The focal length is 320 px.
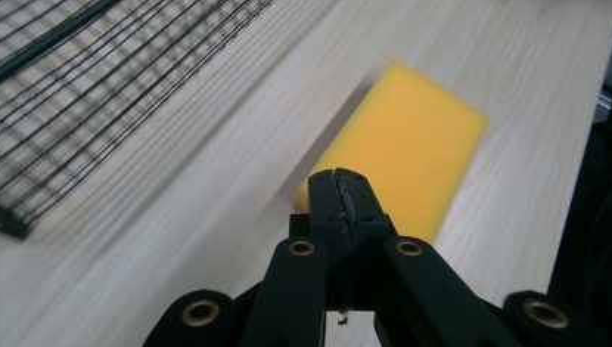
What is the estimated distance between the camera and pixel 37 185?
0.167 m

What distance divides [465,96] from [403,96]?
7.5 cm

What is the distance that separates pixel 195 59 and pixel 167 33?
0.093 feet

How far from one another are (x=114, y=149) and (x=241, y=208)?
79mm

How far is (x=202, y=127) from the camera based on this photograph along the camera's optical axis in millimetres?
194

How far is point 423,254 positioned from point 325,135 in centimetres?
14.2

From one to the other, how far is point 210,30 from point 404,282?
217 millimetres

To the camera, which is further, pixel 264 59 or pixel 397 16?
pixel 397 16

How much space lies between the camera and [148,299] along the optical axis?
15.7 cm

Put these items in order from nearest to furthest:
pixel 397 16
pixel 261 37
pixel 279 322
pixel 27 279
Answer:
pixel 279 322, pixel 27 279, pixel 261 37, pixel 397 16

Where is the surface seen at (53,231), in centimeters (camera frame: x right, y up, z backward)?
(-12.8, -2.9, -16.1)

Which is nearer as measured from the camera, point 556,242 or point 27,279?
point 27,279

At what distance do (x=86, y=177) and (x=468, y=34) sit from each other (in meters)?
0.289

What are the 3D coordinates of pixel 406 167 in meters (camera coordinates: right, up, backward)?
(0.054, 0.003, -0.172)

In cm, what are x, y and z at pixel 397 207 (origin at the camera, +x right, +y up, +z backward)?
(4.7, -1.7, -16.3)

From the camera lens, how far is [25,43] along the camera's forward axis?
0.646ft

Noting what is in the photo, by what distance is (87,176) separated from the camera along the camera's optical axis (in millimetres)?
173

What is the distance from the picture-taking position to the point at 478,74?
0.244m

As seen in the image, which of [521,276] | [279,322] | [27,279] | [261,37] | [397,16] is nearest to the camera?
[279,322]

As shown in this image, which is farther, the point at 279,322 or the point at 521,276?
the point at 521,276

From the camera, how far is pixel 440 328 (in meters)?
0.049

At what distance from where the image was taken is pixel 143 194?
0.573 ft

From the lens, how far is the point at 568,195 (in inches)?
8.51
